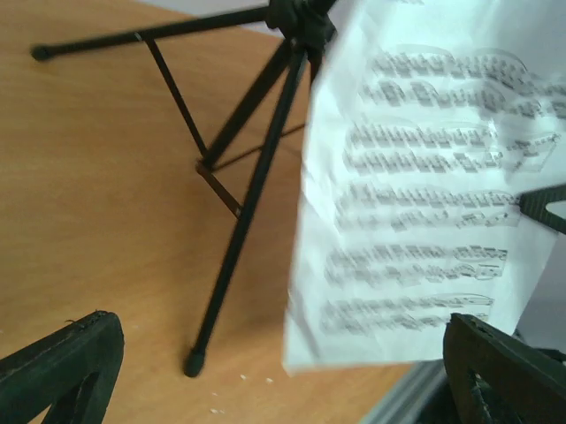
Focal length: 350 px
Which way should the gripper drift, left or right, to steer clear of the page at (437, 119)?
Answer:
left
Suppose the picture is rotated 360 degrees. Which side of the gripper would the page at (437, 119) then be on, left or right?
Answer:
right
